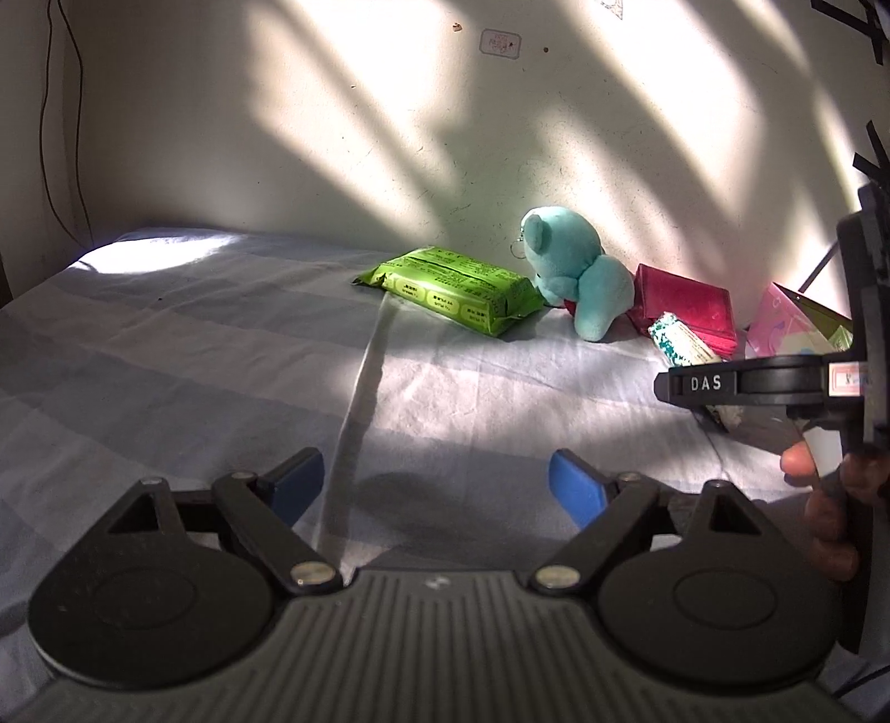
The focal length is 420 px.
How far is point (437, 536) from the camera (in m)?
0.15
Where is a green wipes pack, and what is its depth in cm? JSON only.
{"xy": [483, 297], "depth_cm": 28.1}
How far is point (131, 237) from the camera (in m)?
0.38
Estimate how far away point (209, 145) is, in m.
0.36
